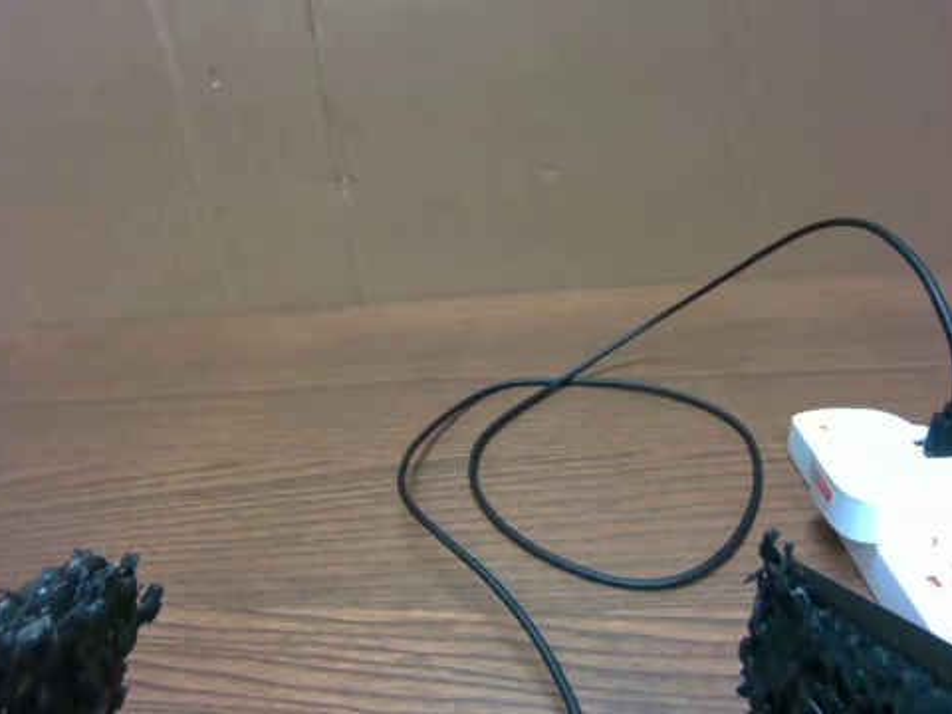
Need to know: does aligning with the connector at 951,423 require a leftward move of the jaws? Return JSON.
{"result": false}
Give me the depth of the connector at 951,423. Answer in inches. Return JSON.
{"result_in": 10.7}
